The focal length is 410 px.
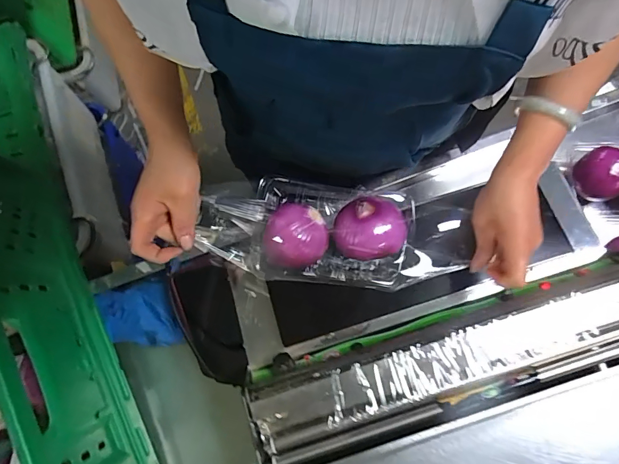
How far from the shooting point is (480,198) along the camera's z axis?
0.43m

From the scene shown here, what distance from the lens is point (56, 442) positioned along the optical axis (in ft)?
1.34

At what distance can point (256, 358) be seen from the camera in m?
0.48

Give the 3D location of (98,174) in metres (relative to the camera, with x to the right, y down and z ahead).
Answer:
(-0.486, -0.132, 0.965)

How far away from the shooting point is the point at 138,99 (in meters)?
0.40

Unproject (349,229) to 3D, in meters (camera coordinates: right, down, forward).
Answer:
(0.043, -0.002, 0.432)

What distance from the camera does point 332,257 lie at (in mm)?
486

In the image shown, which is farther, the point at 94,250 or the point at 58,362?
the point at 94,250

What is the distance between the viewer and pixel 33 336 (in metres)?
0.45

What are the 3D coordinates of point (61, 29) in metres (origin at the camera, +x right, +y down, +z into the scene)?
(-0.591, -0.484, 1.000)

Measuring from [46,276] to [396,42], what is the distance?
1.571 ft

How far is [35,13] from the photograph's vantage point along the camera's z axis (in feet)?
2.87

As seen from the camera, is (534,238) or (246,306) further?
(246,306)

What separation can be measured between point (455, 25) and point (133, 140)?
113.8 centimetres

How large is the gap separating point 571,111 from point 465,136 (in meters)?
0.18

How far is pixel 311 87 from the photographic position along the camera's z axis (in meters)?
0.32

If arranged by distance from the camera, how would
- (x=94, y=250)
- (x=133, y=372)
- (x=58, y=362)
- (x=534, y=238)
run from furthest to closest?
1. (x=94, y=250)
2. (x=133, y=372)
3. (x=58, y=362)
4. (x=534, y=238)

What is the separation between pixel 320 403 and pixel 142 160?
103.3cm

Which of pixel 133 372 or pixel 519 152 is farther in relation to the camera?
pixel 133 372

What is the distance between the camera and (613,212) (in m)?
0.61

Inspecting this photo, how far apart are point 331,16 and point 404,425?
14.32 inches

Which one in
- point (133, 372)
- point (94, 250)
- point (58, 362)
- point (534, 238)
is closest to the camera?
point (534, 238)

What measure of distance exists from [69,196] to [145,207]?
1.588ft
